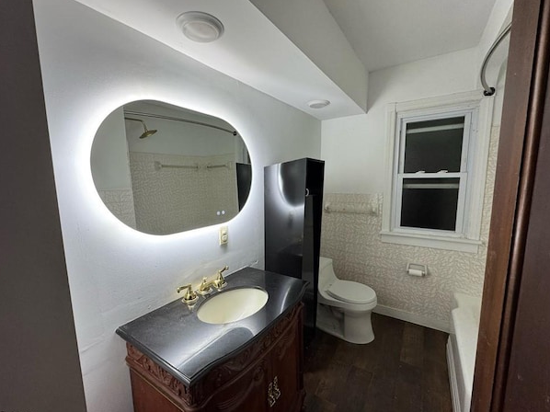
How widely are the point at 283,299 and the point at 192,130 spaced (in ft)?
3.50

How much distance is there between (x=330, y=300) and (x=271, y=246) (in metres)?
0.77

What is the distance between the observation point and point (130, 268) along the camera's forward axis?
1043 mm

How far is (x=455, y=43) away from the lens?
183cm

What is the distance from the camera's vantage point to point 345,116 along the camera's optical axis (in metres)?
2.42

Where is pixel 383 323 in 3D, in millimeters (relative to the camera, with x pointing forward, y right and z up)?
(2310, 1116, -1207)

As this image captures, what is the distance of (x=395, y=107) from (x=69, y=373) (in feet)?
8.79

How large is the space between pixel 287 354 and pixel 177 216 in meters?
0.96

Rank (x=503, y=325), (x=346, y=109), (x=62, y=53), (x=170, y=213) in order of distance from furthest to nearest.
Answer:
(x=346, y=109) > (x=170, y=213) > (x=62, y=53) > (x=503, y=325)

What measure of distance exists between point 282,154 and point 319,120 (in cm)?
87

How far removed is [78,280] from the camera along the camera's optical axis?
34.8 inches

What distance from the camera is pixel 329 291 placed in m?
2.09

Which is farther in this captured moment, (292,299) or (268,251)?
(268,251)

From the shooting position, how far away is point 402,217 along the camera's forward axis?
2.36 m

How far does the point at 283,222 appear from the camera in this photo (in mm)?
1700

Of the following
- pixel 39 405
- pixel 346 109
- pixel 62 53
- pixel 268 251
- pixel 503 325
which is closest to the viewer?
pixel 39 405

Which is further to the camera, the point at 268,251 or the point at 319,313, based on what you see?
the point at 319,313

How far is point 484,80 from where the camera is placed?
1614 millimetres

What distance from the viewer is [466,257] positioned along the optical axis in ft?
6.60

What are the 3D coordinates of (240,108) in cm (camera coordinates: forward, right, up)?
(157, -24, 67)

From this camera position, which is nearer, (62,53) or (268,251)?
(62,53)

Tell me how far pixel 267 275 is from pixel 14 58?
1409 mm

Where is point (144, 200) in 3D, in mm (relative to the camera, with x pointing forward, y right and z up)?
(1092, -630, 22)
